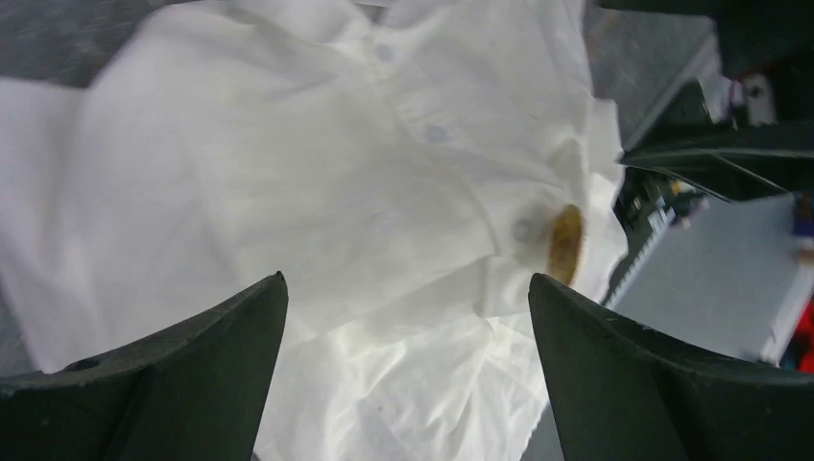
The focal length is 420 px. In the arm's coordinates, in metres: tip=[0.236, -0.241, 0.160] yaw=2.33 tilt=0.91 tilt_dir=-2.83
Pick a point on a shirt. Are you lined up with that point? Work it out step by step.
Shirt: pixel (360, 154)
Spot straight below the gripper: (361, 265)
Gap right in the picture ≈ 0.019 m
Gap up in the picture ≈ 0.055 m
Picture right, in the arm's axes = (cos(yaw), sin(yaw)) = (cos(2.33), sin(2.33)) = (-0.688, 0.725)
Picture up, in the arm's axes = (-sin(yaw), cos(yaw)) = (-0.725, -0.688)
Move = gap right · picture right + gap up · picture up = 0.019 · (-0.688, 0.725) + 0.055 · (-0.725, -0.688) = (-0.053, -0.024) m
Goal = tip + move = (0.236, -0.241) + (-0.053, -0.024) = (0.183, -0.265) m
Distance to move = √((-0.053)² + (-0.024)²) = 0.058 m
Lined up (within 0.02 m)? 0.058 ≥ 0.02, so no
